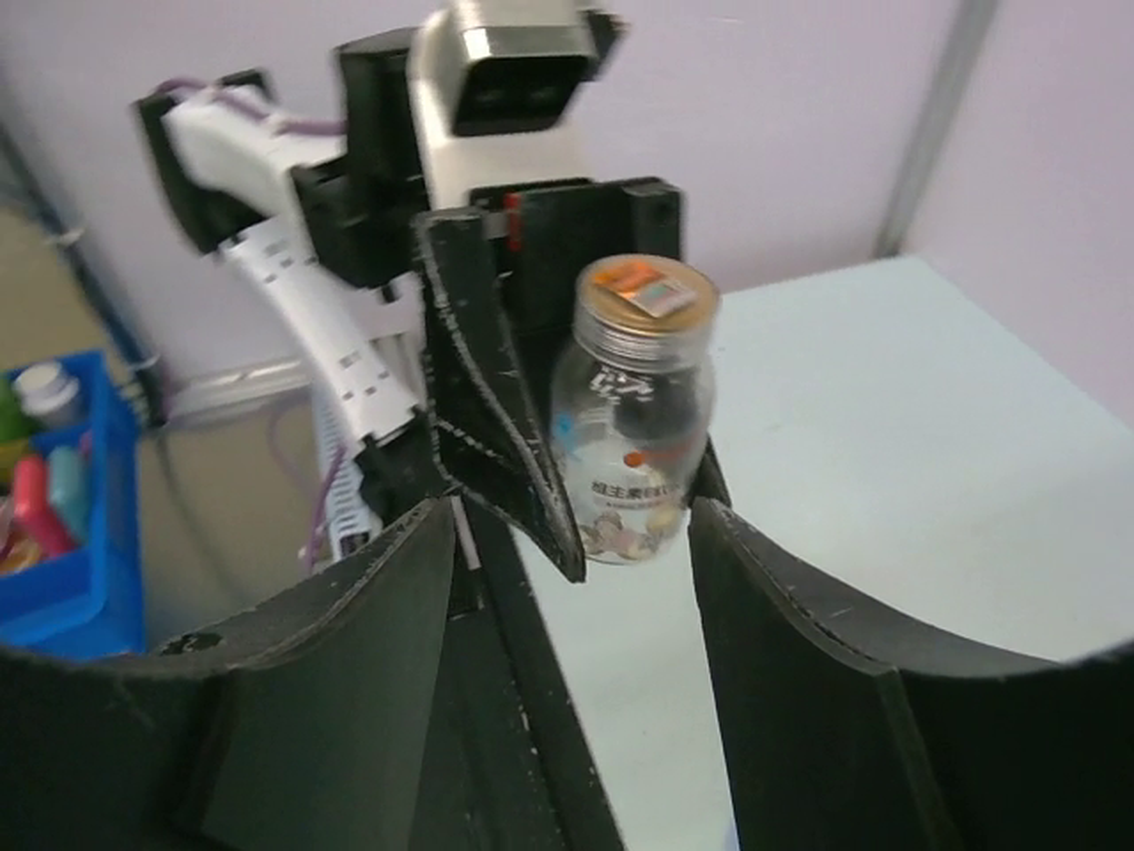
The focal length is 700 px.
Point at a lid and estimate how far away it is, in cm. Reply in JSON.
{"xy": [647, 309], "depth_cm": 18.9}
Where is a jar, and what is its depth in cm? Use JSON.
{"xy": [631, 385], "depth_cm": 19.4}
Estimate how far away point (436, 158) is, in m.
0.237
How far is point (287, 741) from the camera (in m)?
0.065
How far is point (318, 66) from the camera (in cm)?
65.2
